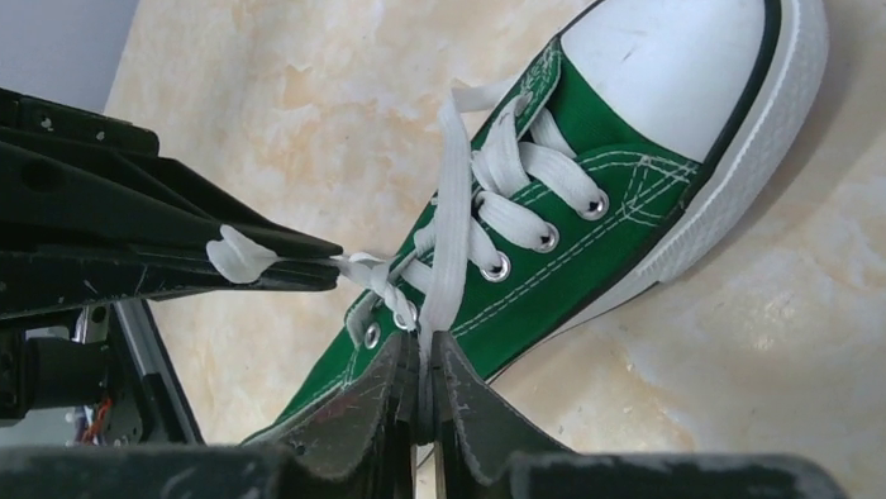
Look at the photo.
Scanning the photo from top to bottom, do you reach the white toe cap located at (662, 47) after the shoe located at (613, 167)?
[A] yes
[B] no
[B] no
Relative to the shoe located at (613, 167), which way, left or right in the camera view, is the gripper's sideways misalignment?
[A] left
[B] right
[A] left
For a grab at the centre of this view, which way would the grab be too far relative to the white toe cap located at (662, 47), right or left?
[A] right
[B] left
[B] left
